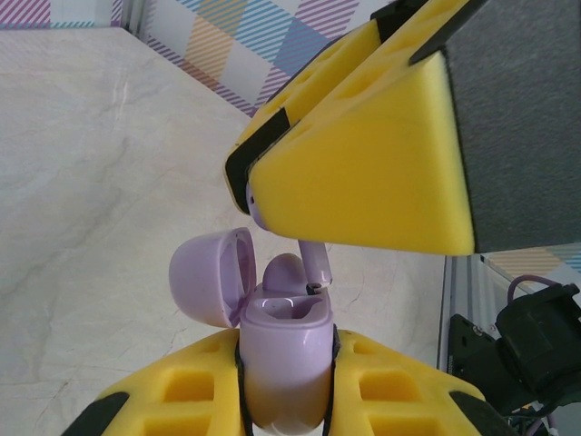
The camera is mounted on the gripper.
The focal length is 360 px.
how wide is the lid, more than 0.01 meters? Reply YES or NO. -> YES
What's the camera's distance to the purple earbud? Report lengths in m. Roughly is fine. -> 0.08
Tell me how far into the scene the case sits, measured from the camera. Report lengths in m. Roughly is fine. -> 0.07
